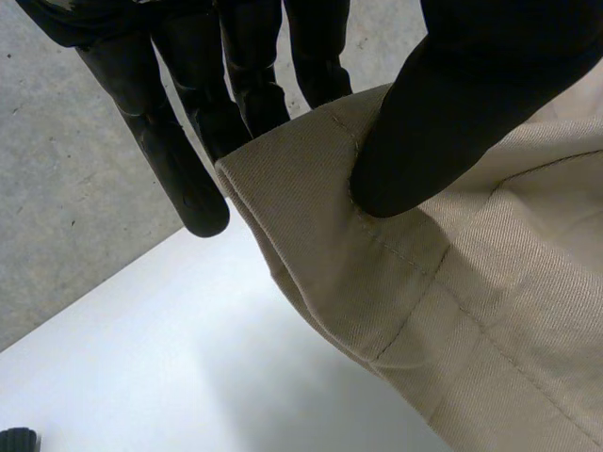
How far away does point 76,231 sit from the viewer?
55.0 cm

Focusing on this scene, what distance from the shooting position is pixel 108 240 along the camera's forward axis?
576mm

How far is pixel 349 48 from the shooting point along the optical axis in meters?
0.737

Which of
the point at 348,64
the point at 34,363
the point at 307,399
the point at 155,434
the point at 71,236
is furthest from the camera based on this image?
the point at 348,64

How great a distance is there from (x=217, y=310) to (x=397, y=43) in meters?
0.711

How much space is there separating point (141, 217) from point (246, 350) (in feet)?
1.271

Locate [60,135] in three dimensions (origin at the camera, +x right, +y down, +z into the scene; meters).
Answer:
(-0.341, -0.133, 0.518)

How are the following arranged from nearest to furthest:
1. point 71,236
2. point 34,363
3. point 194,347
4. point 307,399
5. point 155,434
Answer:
point 307,399
point 155,434
point 194,347
point 34,363
point 71,236

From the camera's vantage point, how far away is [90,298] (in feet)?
1.797

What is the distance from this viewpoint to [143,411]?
0.984ft

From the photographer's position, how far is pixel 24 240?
519 millimetres

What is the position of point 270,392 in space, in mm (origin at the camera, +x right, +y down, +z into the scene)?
(-21, 111, 250)

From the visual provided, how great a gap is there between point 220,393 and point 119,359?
17.1 cm

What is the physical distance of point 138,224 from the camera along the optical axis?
0.593 metres

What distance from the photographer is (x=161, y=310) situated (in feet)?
1.382

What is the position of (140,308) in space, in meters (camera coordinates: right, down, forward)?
(-0.198, 0.097, 0.451)

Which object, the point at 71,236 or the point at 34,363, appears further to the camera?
the point at 71,236

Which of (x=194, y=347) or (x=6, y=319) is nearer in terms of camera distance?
(x=194, y=347)

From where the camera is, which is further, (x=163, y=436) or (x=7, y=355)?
(x=7, y=355)

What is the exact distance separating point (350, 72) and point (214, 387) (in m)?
0.661

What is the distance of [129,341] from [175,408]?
0.148 m

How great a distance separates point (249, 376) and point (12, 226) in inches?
17.67

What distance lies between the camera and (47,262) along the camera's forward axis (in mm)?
538
